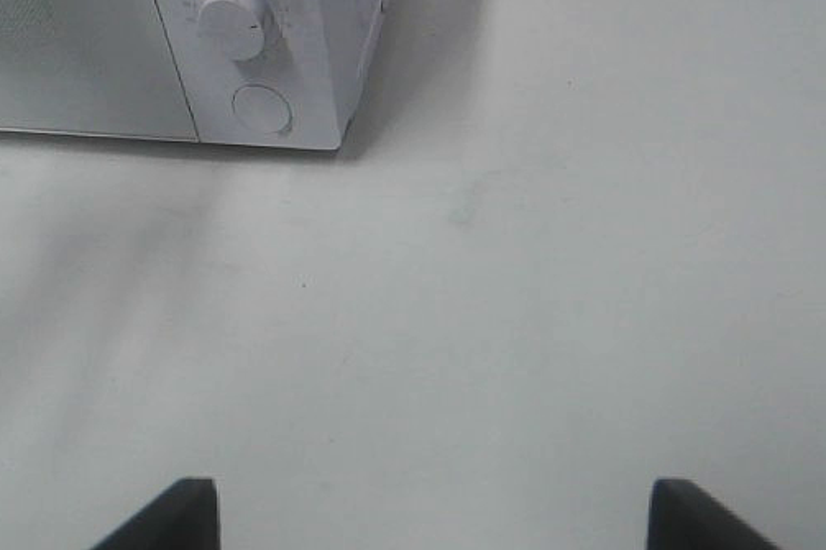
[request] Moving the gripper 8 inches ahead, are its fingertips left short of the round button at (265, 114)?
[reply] yes
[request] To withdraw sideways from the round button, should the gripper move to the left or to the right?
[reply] right
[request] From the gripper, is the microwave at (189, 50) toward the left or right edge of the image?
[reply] left
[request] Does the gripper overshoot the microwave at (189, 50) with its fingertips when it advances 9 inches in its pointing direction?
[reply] no
